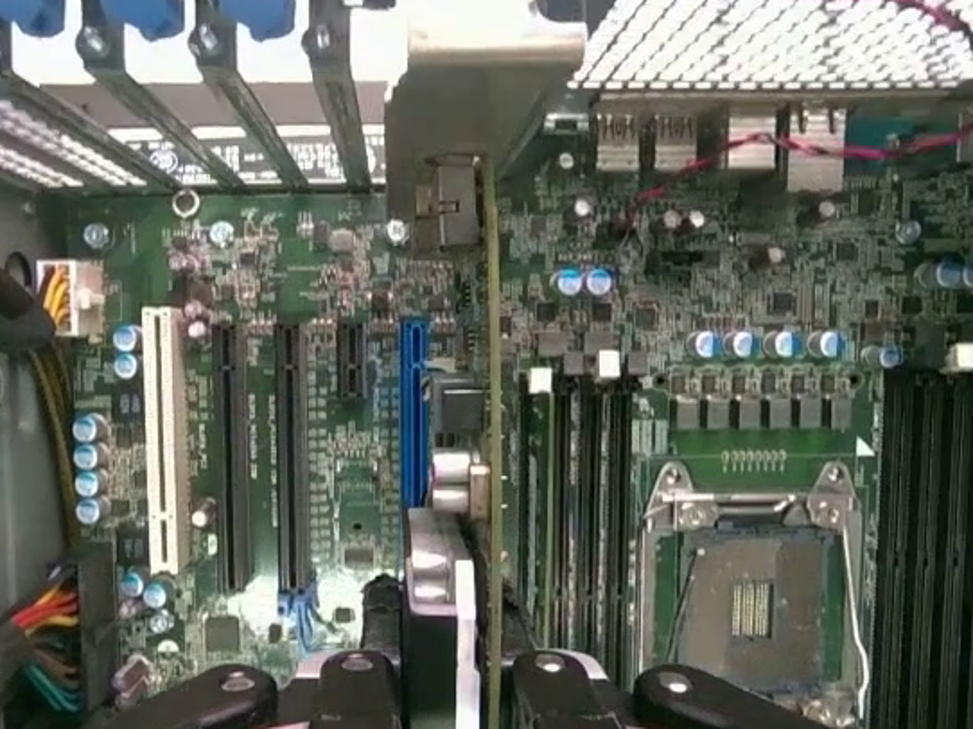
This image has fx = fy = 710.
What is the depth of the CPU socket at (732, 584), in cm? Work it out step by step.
True size ≈ 7.2 cm
Edge pixels: (638, 584), (855, 584)
Size in the image = 855 − 638 = 217 px
Distance from the camera = focal length × true size ÷ size in the image = 710 × 7.2 ÷ 217 = 23.6 cm
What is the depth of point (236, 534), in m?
0.238
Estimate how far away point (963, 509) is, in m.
0.239
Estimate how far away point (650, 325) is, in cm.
23.5
